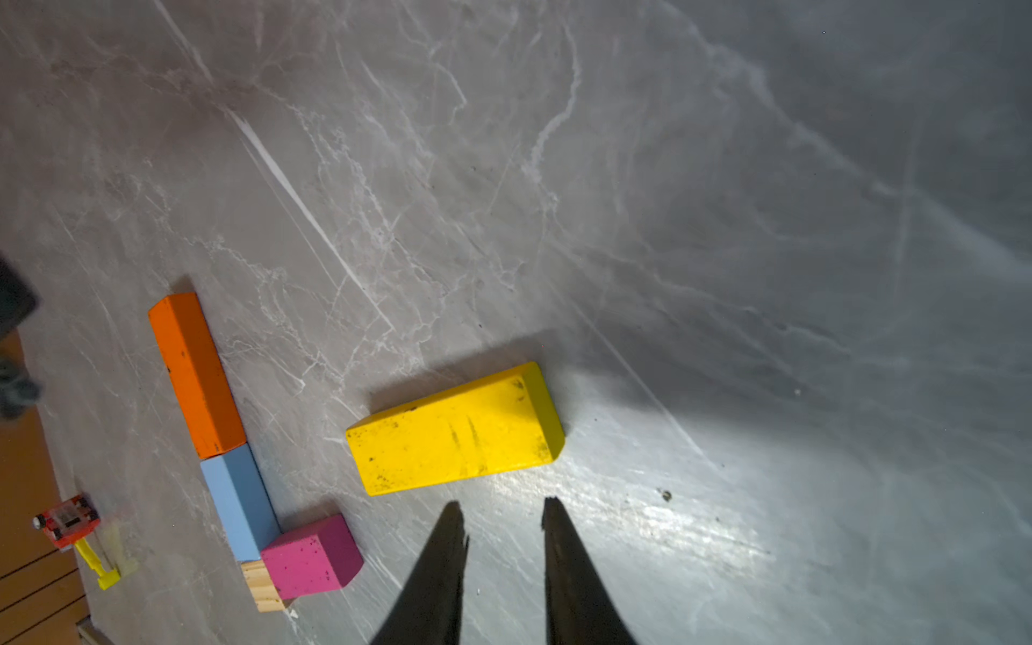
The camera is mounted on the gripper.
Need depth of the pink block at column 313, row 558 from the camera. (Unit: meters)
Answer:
The camera is 0.182 meters from the pink block at column 313, row 558.
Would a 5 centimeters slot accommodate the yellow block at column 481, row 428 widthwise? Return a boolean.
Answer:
true
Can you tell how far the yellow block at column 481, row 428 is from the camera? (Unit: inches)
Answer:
Estimated at 4.9 inches.
